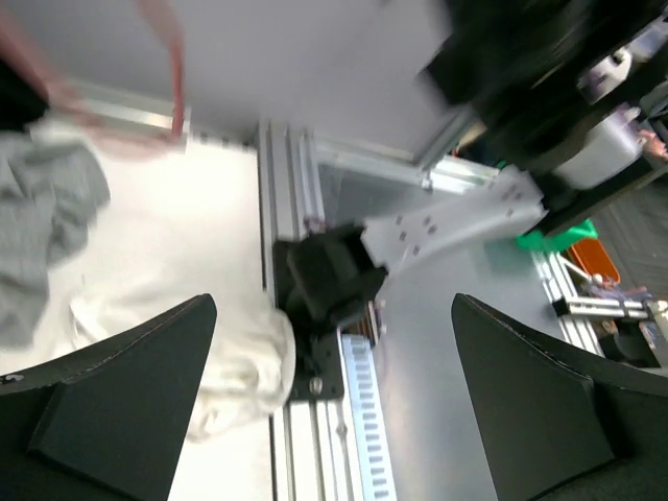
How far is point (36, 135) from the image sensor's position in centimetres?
45.0

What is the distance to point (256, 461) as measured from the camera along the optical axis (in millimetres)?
386

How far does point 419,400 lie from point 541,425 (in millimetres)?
435

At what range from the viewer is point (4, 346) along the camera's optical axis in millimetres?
346

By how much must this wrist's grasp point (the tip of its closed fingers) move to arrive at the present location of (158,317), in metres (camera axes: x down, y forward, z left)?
(0.001, -0.031, 0.050)

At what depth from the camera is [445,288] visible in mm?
610

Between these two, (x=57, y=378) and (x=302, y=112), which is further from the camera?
(x=302, y=112)

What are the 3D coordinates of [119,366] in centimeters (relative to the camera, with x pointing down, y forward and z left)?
(2.3, 8.6, 4.6)

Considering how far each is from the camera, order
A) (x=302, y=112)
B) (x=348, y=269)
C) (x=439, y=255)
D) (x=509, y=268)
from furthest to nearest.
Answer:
1. (x=509, y=268)
2. (x=302, y=112)
3. (x=439, y=255)
4. (x=348, y=269)

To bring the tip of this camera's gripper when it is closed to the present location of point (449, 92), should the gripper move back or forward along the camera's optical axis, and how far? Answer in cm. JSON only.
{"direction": "forward", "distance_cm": 5.2}

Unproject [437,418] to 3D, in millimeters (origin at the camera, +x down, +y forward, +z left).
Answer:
(195, 493, -123)

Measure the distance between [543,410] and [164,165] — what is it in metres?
0.518

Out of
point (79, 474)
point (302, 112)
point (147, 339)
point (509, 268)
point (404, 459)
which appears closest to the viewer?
point (79, 474)

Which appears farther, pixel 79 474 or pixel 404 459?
pixel 404 459

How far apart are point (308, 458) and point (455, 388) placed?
22.0 centimetres

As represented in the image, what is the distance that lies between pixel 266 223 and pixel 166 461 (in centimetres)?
43.4

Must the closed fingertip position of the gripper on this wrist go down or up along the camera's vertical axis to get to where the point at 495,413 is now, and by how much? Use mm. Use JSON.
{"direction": "down", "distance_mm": 26}

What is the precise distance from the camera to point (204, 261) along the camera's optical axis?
46.7 cm

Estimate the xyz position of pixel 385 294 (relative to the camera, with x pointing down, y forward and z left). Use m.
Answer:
(0.051, 0.553, -0.066)

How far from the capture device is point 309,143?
2.100 feet

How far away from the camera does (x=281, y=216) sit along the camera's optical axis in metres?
0.546

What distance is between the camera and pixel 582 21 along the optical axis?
0.168 m

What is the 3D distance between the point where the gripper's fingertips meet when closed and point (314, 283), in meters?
0.220

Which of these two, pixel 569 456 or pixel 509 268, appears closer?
pixel 569 456

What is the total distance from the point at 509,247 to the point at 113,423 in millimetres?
744

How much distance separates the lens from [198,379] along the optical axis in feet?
0.446

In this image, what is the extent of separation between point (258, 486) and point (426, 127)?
56.5 cm
